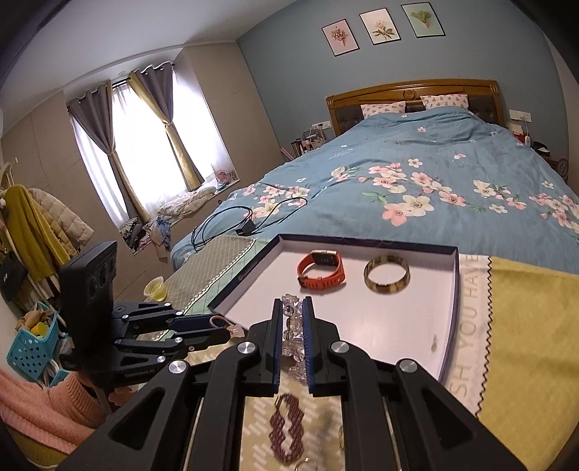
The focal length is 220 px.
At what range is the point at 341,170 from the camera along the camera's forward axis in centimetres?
87.9

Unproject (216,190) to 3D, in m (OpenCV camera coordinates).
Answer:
(-0.847, -0.696, 2.381)

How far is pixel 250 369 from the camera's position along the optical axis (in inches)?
2.87

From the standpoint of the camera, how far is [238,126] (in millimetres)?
2335

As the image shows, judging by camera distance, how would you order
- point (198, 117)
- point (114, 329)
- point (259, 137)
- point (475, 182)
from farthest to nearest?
1. point (259, 137)
2. point (198, 117)
3. point (475, 182)
4. point (114, 329)

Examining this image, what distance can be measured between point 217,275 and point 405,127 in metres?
1.641

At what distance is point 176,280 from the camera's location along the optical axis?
0.463 m

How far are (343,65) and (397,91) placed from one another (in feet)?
2.127

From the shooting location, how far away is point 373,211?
0.513m

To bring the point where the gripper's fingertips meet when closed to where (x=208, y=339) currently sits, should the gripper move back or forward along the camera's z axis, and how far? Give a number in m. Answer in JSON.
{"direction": "forward", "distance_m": 0.053}

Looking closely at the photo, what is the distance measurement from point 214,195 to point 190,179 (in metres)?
0.423

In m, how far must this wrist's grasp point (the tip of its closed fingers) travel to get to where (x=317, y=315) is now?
0.145

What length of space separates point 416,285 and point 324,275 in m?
0.133

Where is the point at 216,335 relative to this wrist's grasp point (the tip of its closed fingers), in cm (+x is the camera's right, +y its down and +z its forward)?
(-7.0, 4.2, 6.0)

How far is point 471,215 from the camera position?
0.403 m

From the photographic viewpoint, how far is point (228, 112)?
7.183 ft

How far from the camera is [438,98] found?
1203 millimetres

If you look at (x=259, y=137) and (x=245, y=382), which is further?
(x=259, y=137)

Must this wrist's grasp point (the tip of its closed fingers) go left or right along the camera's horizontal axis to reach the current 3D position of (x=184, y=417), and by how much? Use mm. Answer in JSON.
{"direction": "left", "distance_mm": 36}

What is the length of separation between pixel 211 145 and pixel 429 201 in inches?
101.52

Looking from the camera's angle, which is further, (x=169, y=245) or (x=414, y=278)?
(x=169, y=245)

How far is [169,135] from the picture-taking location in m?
2.050

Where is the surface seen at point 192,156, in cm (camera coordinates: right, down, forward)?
(-118.9, -114.3, 233.0)

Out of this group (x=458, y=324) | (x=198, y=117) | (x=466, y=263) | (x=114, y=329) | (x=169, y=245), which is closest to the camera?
(x=114, y=329)

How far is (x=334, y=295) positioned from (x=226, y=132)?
254.6 cm

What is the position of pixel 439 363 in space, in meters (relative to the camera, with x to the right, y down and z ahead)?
(0.141, 0.107, 0.156)

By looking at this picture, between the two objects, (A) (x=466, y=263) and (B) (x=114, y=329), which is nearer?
(B) (x=114, y=329)
